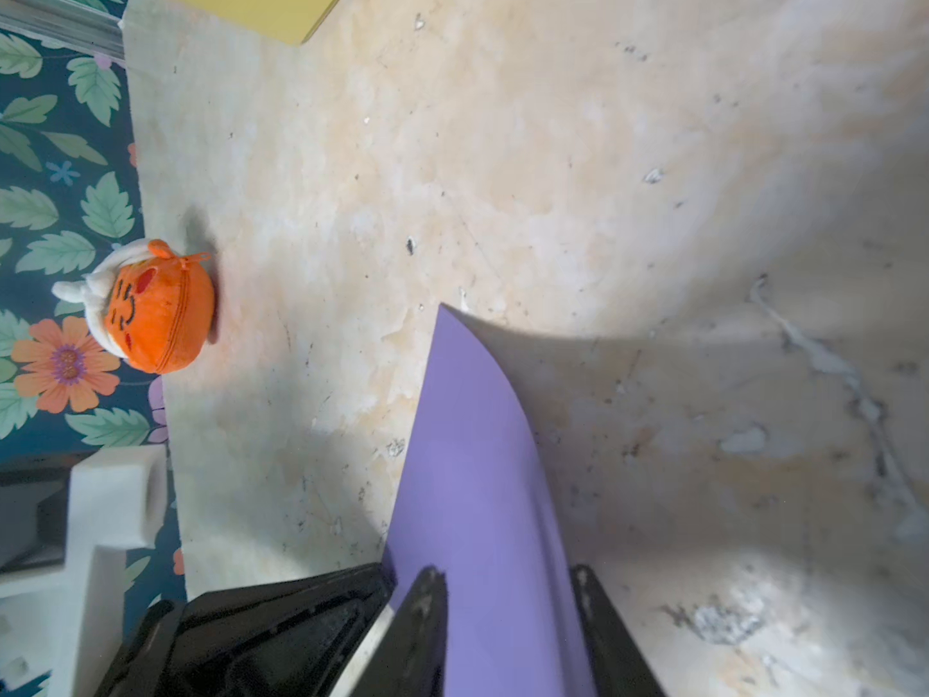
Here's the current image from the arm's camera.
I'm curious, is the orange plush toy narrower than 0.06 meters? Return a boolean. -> false
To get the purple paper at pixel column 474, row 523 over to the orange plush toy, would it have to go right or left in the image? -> left
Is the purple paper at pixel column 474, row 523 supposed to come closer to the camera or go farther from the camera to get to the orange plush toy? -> farther
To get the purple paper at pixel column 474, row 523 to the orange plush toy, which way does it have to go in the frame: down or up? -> up
